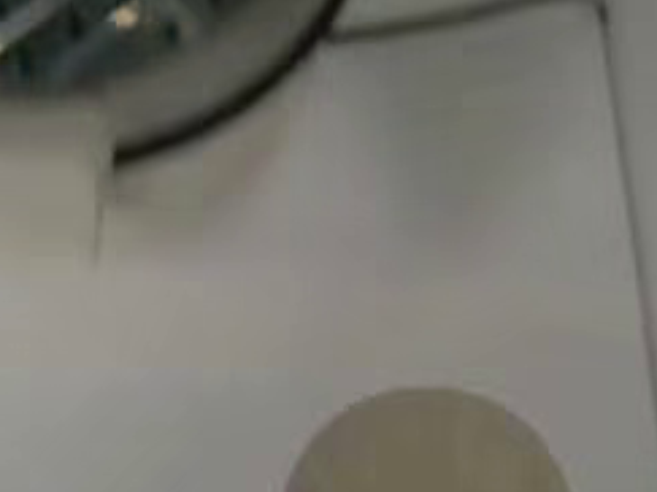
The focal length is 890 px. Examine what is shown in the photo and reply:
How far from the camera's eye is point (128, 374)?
46.2 cm

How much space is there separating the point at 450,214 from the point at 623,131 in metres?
0.130

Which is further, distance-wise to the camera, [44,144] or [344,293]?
[344,293]

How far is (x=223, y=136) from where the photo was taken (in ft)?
1.670

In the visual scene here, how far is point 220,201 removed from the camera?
0.498 meters

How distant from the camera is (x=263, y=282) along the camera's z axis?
19.25 inches

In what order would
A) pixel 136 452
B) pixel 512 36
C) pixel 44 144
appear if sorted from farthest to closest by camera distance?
pixel 512 36 > pixel 136 452 > pixel 44 144

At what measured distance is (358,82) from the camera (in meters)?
0.534

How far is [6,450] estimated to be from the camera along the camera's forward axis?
17.35 inches

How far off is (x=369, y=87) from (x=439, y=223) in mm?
90

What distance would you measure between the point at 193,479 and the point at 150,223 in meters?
0.139

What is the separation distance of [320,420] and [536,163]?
20.6 centimetres

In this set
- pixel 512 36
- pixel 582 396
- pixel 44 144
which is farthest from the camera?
pixel 512 36

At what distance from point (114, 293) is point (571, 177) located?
0.912 feet

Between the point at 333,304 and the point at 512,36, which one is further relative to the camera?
the point at 512,36

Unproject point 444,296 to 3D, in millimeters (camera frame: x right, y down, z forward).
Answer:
(67, 29, 506)

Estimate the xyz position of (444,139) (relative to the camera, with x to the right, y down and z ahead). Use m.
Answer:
(0.070, -0.062, 0.533)

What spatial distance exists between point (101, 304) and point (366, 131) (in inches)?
7.07

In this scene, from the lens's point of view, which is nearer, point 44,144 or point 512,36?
point 44,144

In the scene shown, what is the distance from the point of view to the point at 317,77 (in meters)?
0.530

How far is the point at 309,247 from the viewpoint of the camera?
1.638 feet

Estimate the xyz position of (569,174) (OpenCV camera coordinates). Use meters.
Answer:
(0.148, -0.043, 0.542)

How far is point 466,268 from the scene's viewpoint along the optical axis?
0.513m
